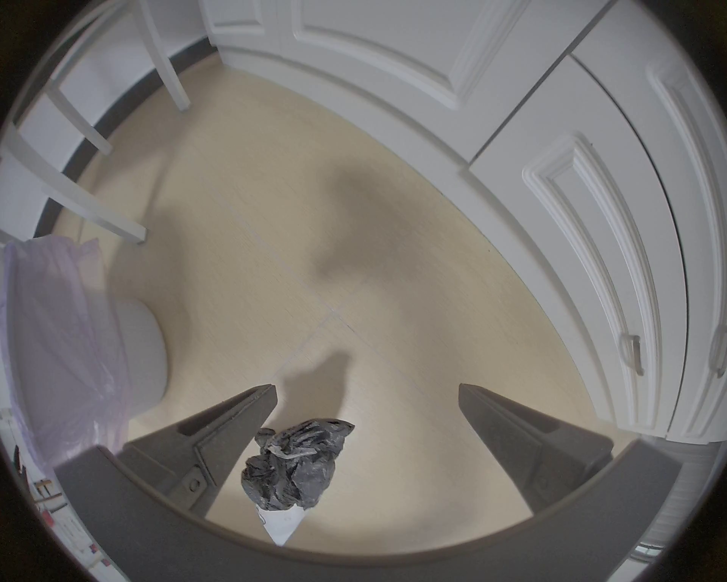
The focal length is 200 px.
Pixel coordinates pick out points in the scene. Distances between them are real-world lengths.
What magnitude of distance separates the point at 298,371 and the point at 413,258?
0.694 ft

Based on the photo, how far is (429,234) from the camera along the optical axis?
272mm

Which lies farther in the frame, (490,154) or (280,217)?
(280,217)

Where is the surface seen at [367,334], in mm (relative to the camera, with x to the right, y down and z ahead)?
(6, 52, 241)

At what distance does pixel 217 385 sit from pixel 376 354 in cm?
22.0

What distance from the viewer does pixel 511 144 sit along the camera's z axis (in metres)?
0.14

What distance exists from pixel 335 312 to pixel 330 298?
19 mm

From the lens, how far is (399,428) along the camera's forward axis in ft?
0.73

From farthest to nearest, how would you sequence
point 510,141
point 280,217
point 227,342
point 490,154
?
1. point 280,217
2. point 227,342
3. point 490,154
4. point 510,141

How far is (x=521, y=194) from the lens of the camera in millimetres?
179

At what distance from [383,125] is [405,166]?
0.250ft

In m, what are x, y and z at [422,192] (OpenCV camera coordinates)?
(0.094, -0.157, 0.282)

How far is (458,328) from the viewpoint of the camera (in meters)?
0.26

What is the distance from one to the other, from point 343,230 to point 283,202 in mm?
98

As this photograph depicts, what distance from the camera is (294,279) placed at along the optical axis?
0.24m

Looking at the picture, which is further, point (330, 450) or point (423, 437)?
point (423, 437)

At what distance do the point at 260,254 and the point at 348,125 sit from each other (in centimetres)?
27.4

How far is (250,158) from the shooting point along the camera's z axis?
0.841ft

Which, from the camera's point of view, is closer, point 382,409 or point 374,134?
point 382,409

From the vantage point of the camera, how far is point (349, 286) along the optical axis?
0.25 metres

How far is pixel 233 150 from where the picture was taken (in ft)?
0.83

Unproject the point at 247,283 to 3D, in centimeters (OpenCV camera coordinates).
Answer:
(-15.2, -1.1, 23.6)

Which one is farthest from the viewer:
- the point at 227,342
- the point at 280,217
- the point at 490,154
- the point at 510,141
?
the point at 280,217
